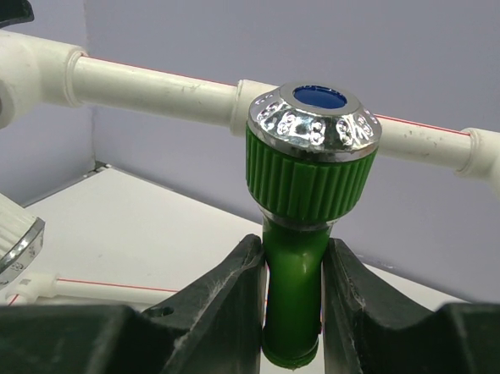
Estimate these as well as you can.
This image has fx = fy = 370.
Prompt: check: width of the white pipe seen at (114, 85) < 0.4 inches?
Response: no

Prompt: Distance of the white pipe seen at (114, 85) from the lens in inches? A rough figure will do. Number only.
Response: 8

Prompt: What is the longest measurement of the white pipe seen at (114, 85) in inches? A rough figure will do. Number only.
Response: 3

